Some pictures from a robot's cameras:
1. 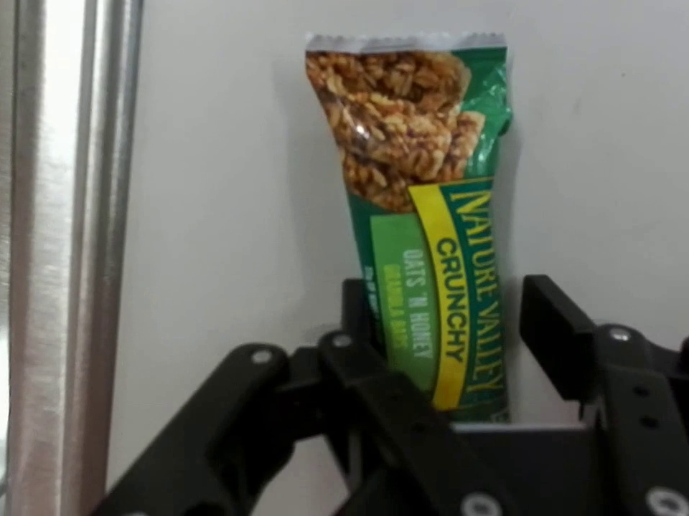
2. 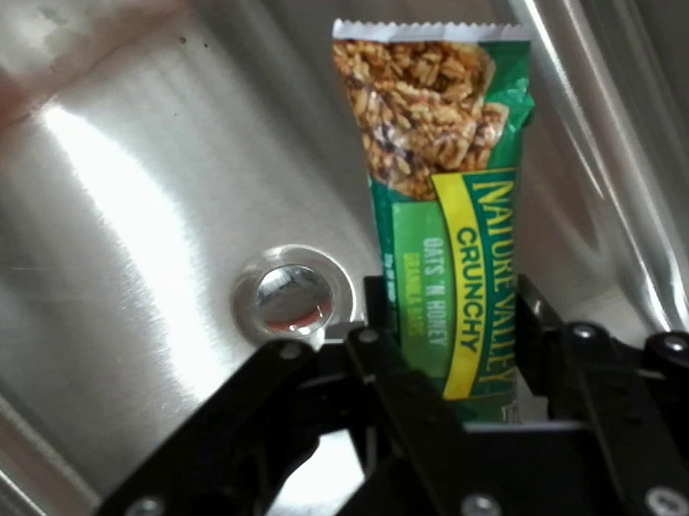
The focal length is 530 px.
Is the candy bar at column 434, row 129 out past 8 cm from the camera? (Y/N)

Y.

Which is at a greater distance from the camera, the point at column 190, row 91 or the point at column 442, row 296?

The point at column 190, row 91.

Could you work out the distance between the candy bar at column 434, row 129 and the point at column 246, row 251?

16.3 cm.

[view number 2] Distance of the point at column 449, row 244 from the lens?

14.3 cm.

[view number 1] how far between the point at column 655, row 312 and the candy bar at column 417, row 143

10.5 cm.

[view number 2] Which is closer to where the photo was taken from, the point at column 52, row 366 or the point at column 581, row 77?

The point at column 581, row 77.

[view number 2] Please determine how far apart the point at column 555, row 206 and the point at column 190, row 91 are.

19.4 cm.

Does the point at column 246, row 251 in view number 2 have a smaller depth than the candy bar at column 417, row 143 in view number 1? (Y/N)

N.

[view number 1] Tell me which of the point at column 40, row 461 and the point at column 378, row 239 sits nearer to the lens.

The point at column 378, row 239.

